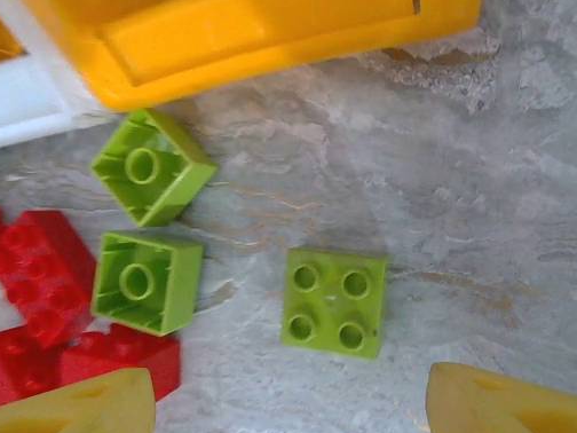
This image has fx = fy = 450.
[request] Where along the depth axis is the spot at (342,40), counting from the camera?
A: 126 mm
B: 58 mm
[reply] A
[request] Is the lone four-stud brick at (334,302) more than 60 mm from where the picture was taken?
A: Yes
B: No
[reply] A
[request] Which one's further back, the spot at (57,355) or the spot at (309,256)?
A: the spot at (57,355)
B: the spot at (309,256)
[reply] A
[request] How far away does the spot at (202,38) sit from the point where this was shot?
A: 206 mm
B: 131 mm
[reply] B
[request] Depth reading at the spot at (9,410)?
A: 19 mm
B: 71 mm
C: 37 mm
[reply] B
